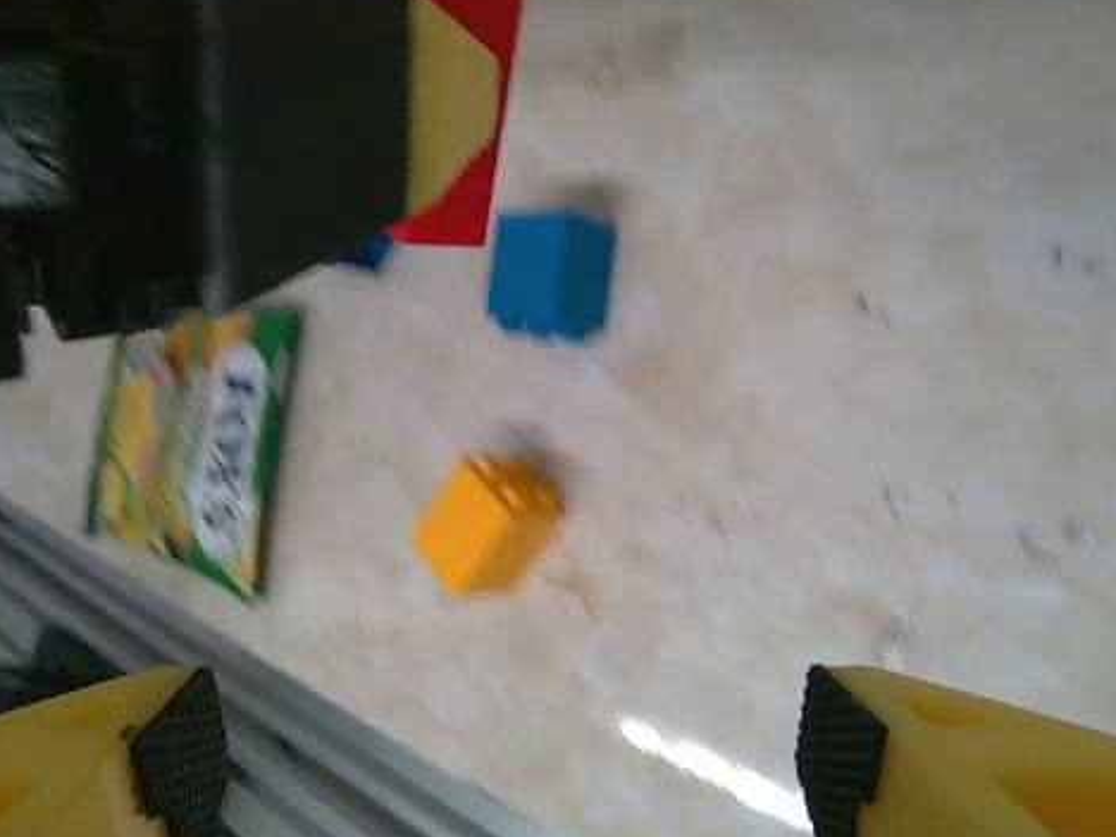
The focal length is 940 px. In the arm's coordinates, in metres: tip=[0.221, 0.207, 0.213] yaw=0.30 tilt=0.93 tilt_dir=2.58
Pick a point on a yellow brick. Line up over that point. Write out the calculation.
Yellow brick: at (494, 513)
Going straight down, the gripper lands at: (1017, 609)
Gap right in the picture: about -0.152 m
Gap up in the picture: about 0.028 m
Picture right, in the arm's axes = (cos(yaw), sin(yaw)) = (cos(0.30), sin(0.30)) = (0.955, 0.296)
Picture up, in the arm's axes = (-sin(yaw), cos(yaw)) = (-0.296, 0.955)
Move = gap right * picture right + gap up * picture up = -0.152 * (0.955, 0.296) + 0.028 * (-0.296, 0.955) = (-0.153, -0.018) m
Goal = tip + move = (0.221, 0.207) + (-0.153, -0.018) = (0.068, 0.189) m
Length of the move = sqrt((-0.153)^2 + (-0.018)^2) = 0.154 m
Lined up to begin with (within 0.02 m)? 0.154 >= 0.02, so no
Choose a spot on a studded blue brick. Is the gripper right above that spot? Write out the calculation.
Studded blue brick: at (552, 258)
Going straight down, the gripper lands at: (1017, 609)
Gap right in the picture: about -0.123 m
Gap up in the picture: about 0.112 m
Picture right, in the arm's axes = (cos(yaw), sin(yaw)) = (cos(0.30), sin(0.30)) = (0.955, 0.296)
Picture up, in the arm's axes = (-sin(yaw), cos(yaw)) = (-0.296, 0.955)
Move = gap right * picture right + gap up * picture up = -0.123 * (0.955, 0.296) + 0.112 * (-0.296, 0.955) = (-0.151, 0.071) m
Goal = tip + move = (0.221, 0.207) + (-0.151, 0.071) = (0.070, 0.278) m
Length of the move = sqrt((-0.151)^2 + 0.071^2) = 0.167 m
Lined up (within 0.02 m)? 0.167 >= 0.02, so no
